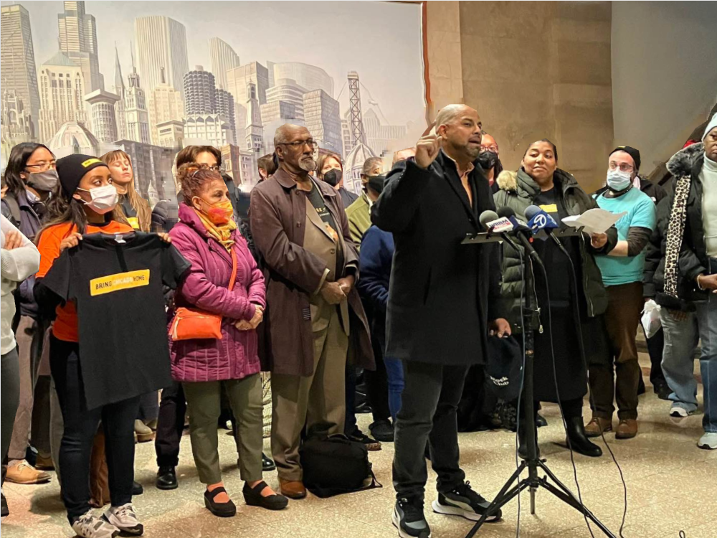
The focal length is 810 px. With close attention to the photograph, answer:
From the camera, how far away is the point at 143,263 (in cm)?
338

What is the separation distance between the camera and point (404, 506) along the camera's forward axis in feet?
11.0

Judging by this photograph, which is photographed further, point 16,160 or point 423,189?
point 16,160

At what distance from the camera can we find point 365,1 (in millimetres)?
7898

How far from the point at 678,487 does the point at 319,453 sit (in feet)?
5.68

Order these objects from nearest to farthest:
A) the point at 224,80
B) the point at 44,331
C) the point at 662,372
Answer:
the point at 44,331, the point at 662,372, the point at 224,80

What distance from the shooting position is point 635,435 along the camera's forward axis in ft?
15.9

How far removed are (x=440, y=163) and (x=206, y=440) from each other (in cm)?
163

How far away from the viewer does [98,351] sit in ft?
10.5

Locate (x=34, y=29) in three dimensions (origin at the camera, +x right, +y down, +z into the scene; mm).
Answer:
(-2596, -1918, 6516)

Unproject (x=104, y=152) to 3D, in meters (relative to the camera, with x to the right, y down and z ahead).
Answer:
(-2.10, -0.96, 6.70)

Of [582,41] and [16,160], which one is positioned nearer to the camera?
[16,160]

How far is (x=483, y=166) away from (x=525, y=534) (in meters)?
2.23

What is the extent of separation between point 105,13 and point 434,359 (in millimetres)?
4978

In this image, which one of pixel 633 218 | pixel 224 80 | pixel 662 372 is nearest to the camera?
pixel 633 218

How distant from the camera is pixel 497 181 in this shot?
4879 mm

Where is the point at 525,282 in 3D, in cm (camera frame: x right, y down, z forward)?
(62, 5, 301)

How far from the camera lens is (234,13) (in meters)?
7.29

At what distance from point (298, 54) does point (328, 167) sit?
209cm

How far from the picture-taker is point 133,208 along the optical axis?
471 centimetres

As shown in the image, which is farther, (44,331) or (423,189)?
(44,331)

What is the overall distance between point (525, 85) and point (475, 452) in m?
5.25

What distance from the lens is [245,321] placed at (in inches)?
145
